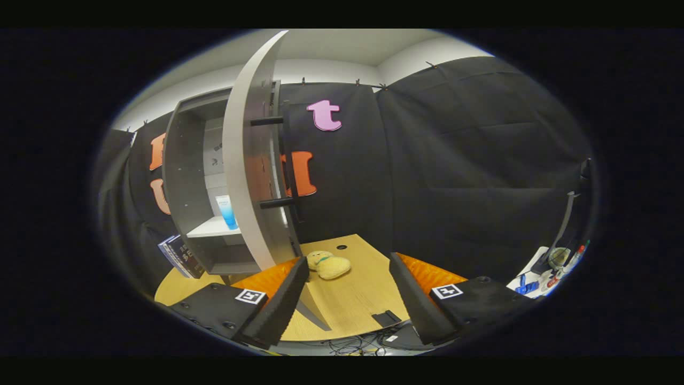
> For this photo, is point (242,305) or point (214,190) closer to the camera?
point (242,305)
> Of the two, point (196,157) and point (404,294), which one is farther back?
point (196,157)
> Say how much deeper point (196,225) sits than point (253,311). Give it in m.
0.470
> Distance of point (220,260) from the lens (m)?
0.627
> How far is point (253,311) located from point (220,260) (m)?
0.807
> Estimate the distance that separates point (242,305) and point (196,225). Give it in m.
0.721
